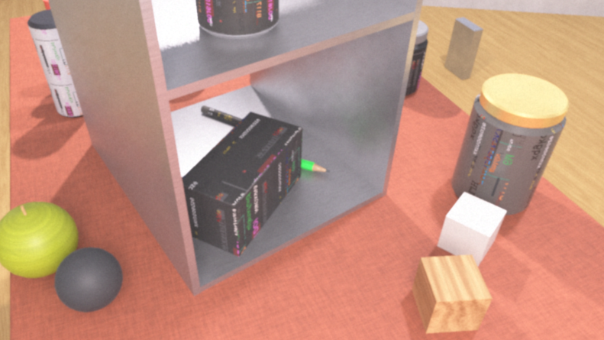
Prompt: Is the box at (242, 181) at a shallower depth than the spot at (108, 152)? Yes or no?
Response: yes

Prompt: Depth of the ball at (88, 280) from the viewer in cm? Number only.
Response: 42.0

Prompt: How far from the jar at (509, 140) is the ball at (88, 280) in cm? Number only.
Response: 40.5

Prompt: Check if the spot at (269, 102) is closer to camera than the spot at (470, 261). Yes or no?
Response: no

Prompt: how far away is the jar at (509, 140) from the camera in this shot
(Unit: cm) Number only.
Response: 49.5

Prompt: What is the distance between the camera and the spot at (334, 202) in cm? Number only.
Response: 56.1

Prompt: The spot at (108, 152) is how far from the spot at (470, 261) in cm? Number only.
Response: 39.4

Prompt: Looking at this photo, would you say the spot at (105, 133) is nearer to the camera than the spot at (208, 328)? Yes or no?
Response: no

